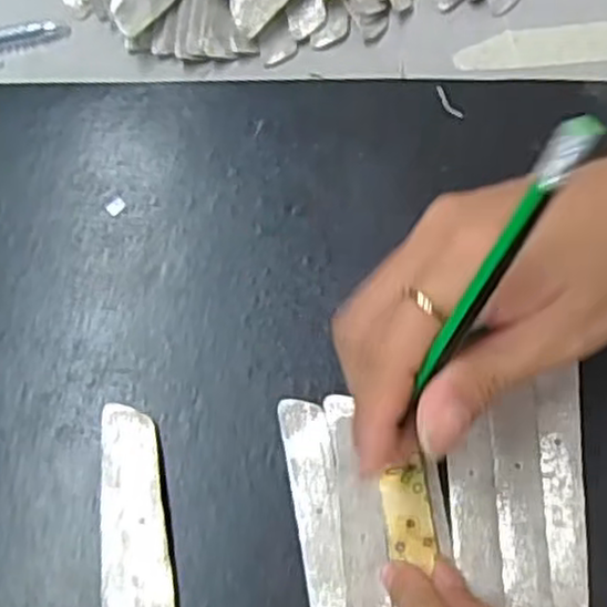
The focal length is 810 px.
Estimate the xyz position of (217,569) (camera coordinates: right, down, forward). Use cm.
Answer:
(-3.3, 10.4, 30.5)

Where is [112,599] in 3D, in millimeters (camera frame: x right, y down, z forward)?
(-74, 114, 301)

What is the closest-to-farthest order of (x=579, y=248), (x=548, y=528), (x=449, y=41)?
(x=579, y=248)
(x=548, y=528)
(x=449, y=41)

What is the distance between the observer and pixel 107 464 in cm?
31.6

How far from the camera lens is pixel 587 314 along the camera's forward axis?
0.792 ft

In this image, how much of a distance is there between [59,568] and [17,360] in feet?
0.283

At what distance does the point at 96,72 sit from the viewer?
1.334 ft

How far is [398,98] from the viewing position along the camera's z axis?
36.6cm

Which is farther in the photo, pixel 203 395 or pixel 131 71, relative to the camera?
pixel 131 71

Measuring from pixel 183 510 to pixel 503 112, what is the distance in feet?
0.710

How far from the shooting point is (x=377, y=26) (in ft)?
1.305

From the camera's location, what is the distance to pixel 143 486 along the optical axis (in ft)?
1.025

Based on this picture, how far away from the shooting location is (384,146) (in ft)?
1.173

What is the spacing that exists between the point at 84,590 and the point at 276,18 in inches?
10.51

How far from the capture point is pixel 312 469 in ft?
1.027

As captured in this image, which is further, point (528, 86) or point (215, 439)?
point (528, 86)

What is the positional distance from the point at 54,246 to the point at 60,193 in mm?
24

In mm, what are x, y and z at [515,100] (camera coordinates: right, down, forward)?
(92, -87, 361)

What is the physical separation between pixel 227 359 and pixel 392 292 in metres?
0.107

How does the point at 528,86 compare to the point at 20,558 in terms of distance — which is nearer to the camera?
the point at 20,558

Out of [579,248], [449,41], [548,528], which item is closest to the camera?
[579,248]

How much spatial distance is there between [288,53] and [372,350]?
204 mm

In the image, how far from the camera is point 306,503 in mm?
309
